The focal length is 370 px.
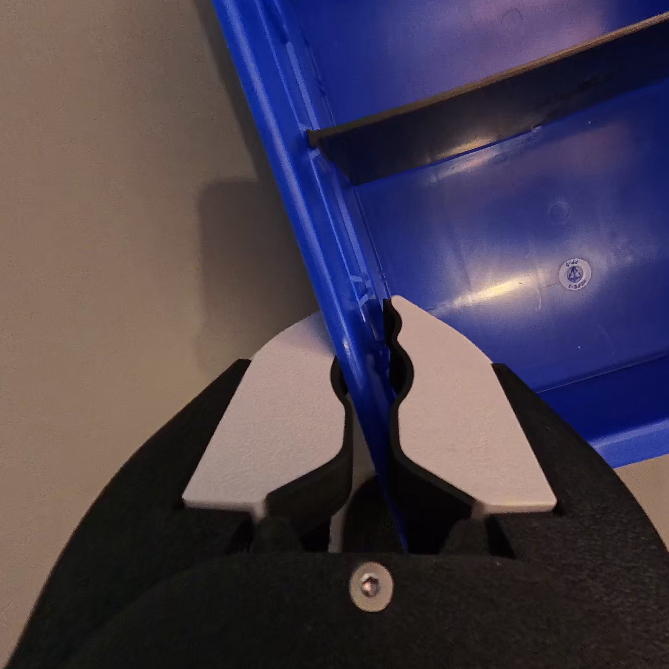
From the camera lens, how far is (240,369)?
9.5 cm

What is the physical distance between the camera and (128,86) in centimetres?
19.3

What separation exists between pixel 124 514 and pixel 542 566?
66mm

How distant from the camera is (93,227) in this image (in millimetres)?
209

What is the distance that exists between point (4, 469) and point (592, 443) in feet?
1.030

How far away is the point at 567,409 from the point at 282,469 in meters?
0.154

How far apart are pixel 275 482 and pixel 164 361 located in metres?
0.170

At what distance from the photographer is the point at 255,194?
0.194 metres

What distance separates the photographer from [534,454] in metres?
0.069

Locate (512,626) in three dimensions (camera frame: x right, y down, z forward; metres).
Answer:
(0.022, 0.036, 0.045)

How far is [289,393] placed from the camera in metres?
0.087

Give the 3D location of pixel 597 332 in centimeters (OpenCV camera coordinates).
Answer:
(13.5, -0.1, 17.7)

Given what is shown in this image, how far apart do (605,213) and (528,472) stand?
0.533 feet

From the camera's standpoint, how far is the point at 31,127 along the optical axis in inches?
8.03

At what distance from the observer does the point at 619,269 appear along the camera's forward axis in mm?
170

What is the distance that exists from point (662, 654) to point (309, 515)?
0.178 ft

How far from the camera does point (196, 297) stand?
20.8 cm

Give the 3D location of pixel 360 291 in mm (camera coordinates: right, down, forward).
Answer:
(10, -14, 125)
